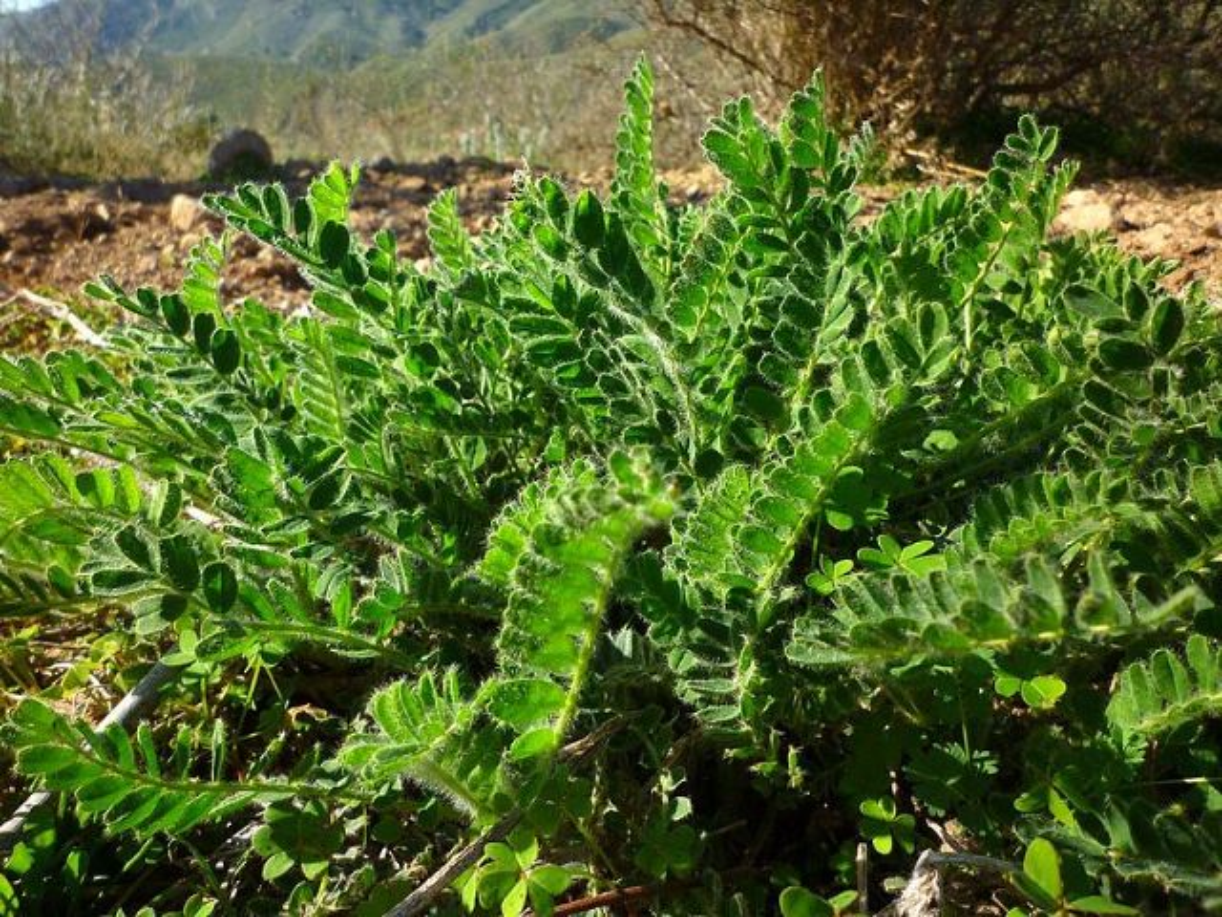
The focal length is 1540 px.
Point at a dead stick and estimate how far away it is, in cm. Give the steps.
Position in the image: (65, 318)
Opposite edges: (18, 291), (107, 346)
Size in the image = sqrt((107 - 18)**2 + (346 - 291)**2) = 105 px
Actual size ~ 7.0 cm
Depth = focal length * actual size / size in the image = 1540 * 7.0 / 105 = 102.7 cm
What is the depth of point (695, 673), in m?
0.651
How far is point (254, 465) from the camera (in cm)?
66.0
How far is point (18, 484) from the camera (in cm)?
68.1
